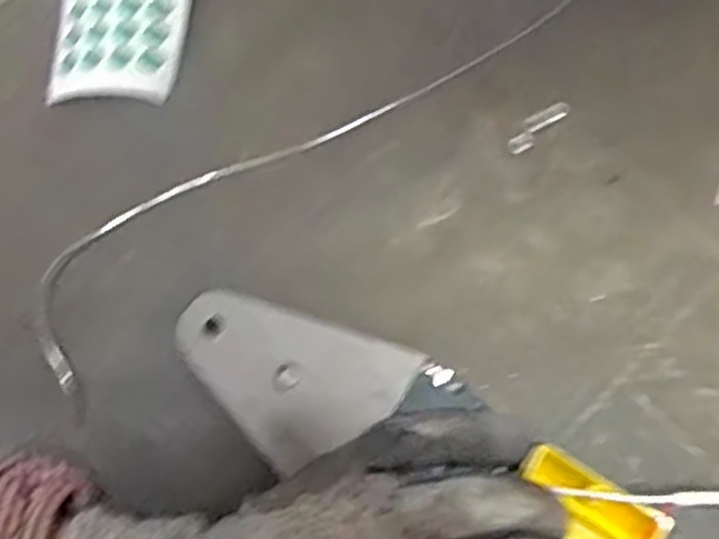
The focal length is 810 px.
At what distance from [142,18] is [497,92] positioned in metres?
0.160

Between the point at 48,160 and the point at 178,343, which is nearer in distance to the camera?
the point at 178,343

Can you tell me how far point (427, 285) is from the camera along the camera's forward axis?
328 millimetres

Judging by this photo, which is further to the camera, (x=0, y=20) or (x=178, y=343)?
(x=0, y=20)

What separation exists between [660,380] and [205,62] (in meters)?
0.235

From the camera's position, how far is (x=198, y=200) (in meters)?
0.341

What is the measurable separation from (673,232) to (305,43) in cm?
18.4

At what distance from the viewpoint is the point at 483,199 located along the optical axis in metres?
0.333

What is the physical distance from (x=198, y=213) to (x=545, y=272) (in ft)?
0.475

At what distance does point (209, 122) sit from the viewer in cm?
36.3

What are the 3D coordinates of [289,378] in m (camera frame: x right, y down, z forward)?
(-0.025, 0.040, 0.310)

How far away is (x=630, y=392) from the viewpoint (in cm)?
30.7

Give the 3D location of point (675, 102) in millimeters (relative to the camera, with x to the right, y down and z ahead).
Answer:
(136, -72, 333)

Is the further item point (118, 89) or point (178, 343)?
point (118, 89)

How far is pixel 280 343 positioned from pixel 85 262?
9.3cm

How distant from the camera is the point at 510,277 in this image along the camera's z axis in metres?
0.326

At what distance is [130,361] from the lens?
1.088ft

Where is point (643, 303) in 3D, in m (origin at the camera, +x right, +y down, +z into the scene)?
(0.114, 0.013, 0.315)

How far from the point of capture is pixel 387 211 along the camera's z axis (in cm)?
33.7

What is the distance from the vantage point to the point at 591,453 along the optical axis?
0.304 metres
